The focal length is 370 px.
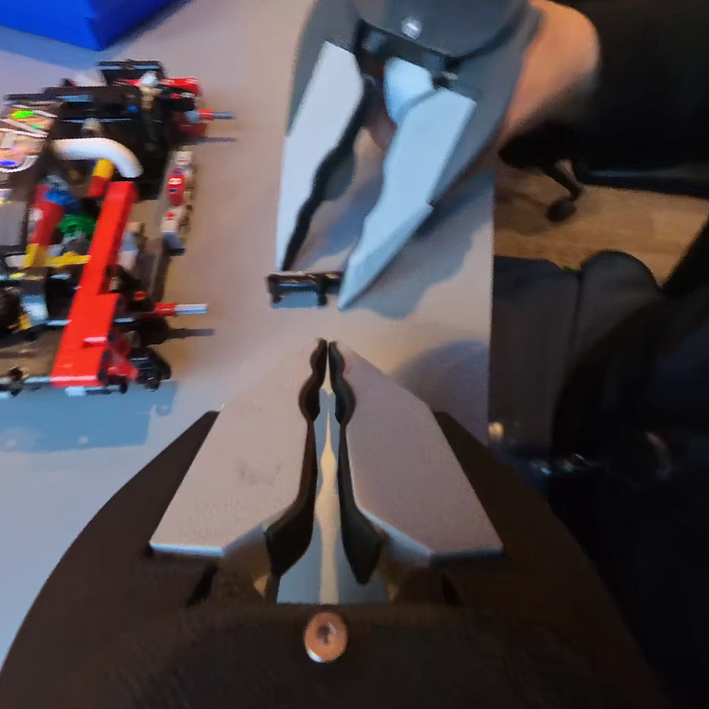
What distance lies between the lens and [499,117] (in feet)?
0.527

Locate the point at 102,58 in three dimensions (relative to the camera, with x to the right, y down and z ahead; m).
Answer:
(-0.214, -0.248, 0.316)

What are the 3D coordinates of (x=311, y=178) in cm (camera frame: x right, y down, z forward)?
(-2.2, -8.4, 18.4)

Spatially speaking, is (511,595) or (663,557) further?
(663,557)

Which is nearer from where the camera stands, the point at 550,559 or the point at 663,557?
the point at 550,559

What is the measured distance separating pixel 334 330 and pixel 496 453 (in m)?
0.151

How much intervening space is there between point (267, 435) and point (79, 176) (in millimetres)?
179

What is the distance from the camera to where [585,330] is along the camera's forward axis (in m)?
0.311

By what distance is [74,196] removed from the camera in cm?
17.3

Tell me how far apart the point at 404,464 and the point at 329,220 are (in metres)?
0.190

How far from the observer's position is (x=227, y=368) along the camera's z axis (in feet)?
0.596

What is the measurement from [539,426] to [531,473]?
1.53 inches

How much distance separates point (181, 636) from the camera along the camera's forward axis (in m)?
0.046

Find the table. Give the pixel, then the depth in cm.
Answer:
(31, 533), 14.0 cm

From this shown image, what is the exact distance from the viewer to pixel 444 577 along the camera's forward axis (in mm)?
59

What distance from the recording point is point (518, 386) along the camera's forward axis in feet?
0.948

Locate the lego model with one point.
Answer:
(46, 242)

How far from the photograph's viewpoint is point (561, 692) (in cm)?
4.4

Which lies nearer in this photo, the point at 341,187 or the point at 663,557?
the point at 663,557
